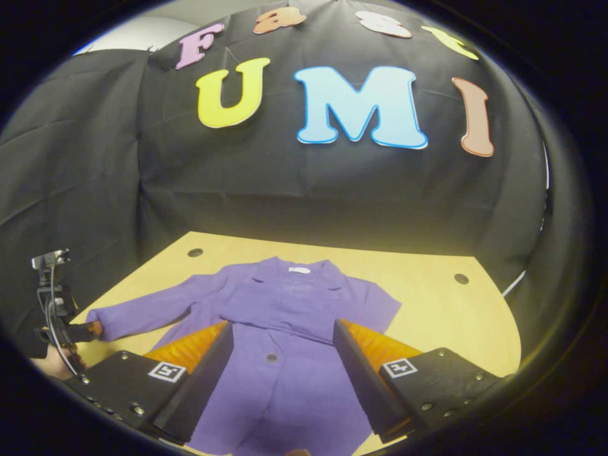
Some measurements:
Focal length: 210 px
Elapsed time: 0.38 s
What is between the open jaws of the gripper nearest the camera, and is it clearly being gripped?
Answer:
Purple fabric is visible between the open jaws, but they don't appear to be gripping it.
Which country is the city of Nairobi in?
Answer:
Kenya
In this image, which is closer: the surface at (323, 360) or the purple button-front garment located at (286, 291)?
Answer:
The surface at (323, 360) is nearer.
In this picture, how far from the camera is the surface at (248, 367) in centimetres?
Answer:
Roughly 23.2 cm.
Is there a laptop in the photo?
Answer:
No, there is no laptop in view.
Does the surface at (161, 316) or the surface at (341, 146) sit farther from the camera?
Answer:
Probably the surface at (341, 146).
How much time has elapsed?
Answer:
0.38 s
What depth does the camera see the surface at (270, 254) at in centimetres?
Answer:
I'd say 61.1 cm.
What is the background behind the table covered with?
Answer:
It is covered with black cloth with colourful letters on it.
